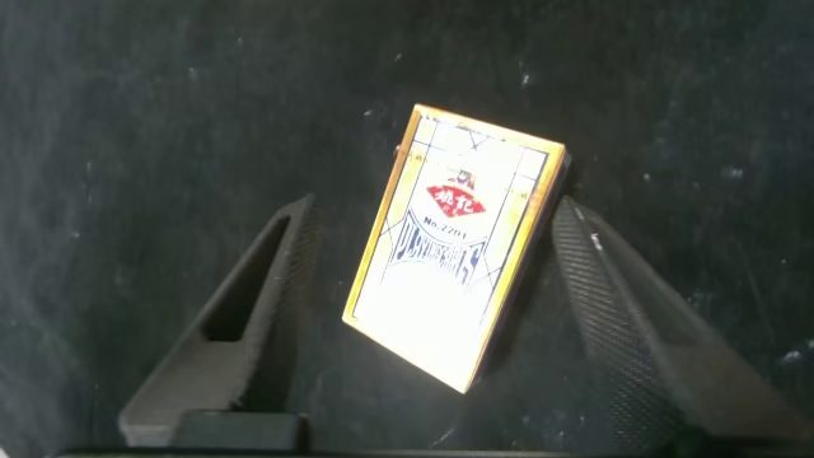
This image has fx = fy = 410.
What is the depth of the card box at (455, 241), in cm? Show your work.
True span ≈ 9.6 cm
Edge pixels: (413, 364), (496, 126)
Span in pixels = √((496 - 413)² + (364 - 126)²) = 252 px
Depth = focal length · true span / span in pixels = 410 · 9.6 / 252 = 15.6 cm
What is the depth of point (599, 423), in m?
0.148
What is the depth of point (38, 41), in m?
0.357
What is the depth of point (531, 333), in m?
0.160
